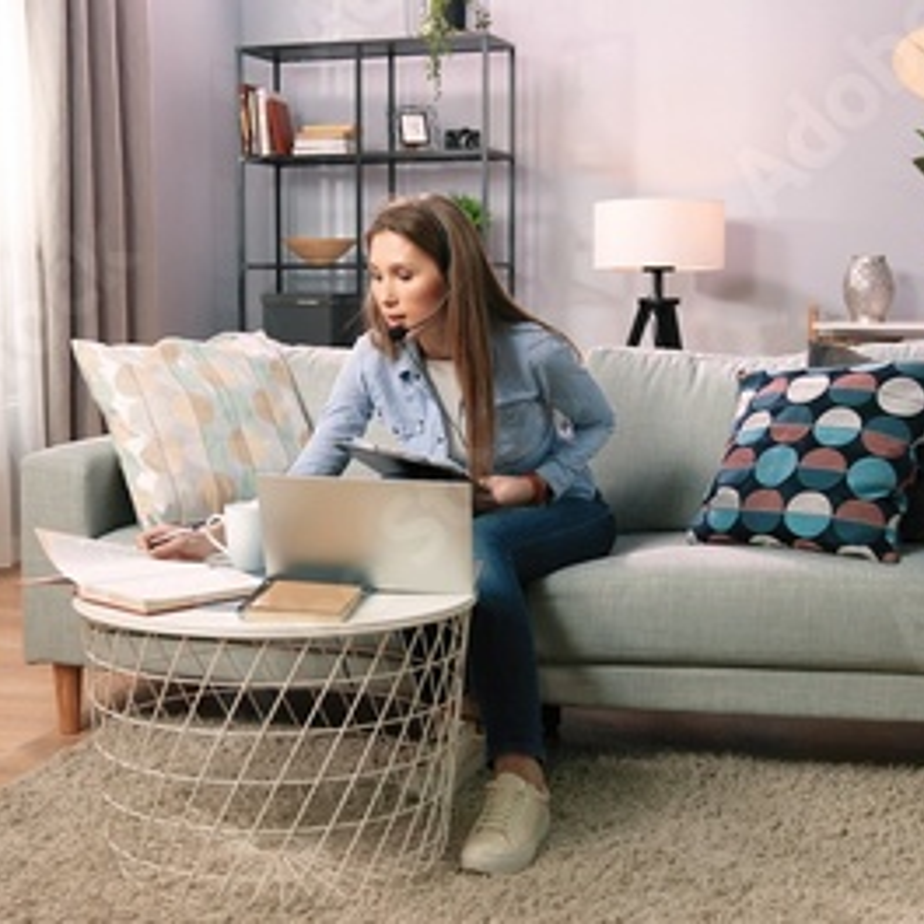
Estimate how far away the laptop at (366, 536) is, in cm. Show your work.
Edge pixels: (261, 529), (473, 538)
Physical span ≈ 26.6 cm
Span in pixels = √((473 − 261)² + (538 − 529)²) = 212 px
Focal length ≈ 1590 px
Distance = focal length × physical span ÷ span in pixels = 1590 × 26.6 ÷ 212 = 199.5 cm
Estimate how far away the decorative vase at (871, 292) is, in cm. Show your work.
Edge pixels: (868, 254), (868, 323)
Physical span ≈ 22.6 cm
Span in pixels = 323 − 254 = 69 px
Distance = focal length × physical span ÷ span in pixels = 1590 × 22.6 ÷ 69 = 520.8 cm
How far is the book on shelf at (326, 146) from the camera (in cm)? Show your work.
Edge pixels: (292, 146), (353, 148)
Physical span ≈ 21.3 cm
Span in pixels = √((353 − 292)² + (148 − 146)²) = 61 px
Distance = focal length × physical span ÷ span in pixels = 1590 × 21.3 ÷ 61 = 555.2 cm
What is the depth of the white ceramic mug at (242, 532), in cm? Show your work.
Edge pixels: (245, 500), (251, 573)
Physical span ≈ 9.7 cm
Span in pixels = √((251 − 245)² + (573 − 500)²) = 73 px
Distance = focal length × physical span ÷ span in pixels = 1590 × 9.7 ÷ 73 = 211.3 cm
